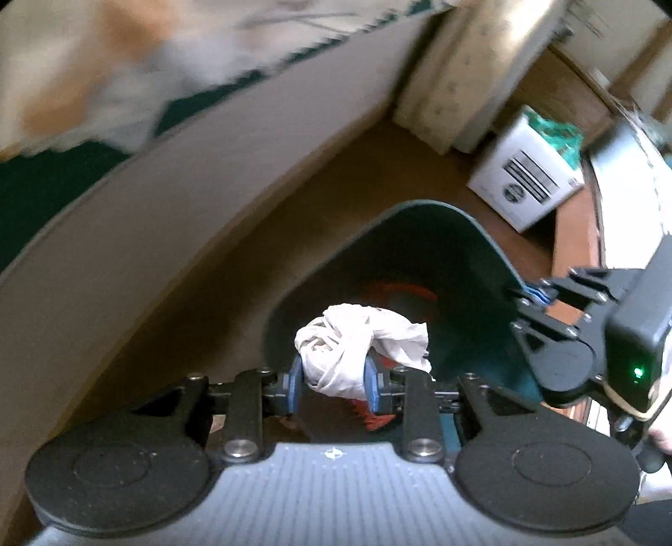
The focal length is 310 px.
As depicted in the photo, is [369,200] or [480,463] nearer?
[480,463]

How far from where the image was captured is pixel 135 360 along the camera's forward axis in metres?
0.425

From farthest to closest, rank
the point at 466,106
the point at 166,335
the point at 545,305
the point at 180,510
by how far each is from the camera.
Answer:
the point at 466,106 > the point at 166,335 > the point at 545,305 > the point at 180,510

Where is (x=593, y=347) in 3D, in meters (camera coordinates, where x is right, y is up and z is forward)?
(0.153, -0.041, 0.138)

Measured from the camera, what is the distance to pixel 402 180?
2.334 ft

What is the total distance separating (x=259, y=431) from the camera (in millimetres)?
66

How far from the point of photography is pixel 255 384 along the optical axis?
3.58 inches

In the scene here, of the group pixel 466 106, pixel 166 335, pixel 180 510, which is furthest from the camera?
pixel 466 106

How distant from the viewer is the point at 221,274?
1.732 feet

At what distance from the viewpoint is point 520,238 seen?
774 millimetres

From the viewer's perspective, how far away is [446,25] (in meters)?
0.483

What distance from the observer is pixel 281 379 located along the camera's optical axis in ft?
0.336

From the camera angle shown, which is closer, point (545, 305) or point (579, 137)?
point (545, 305)

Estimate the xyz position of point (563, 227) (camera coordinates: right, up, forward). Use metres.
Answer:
(0.532, 0.121, 0.591)

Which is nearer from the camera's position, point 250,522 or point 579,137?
point 250,522

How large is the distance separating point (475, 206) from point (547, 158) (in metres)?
0.240

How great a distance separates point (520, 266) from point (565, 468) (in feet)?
2.664

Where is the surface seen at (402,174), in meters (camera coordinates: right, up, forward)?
(0.155, 0.249, 0.717)

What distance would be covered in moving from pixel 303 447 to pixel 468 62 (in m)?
0.765

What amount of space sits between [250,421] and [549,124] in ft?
2.759

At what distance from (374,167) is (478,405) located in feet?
2.286

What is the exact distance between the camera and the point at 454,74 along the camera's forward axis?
0.577 metres

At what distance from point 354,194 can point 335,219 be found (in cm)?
8.1
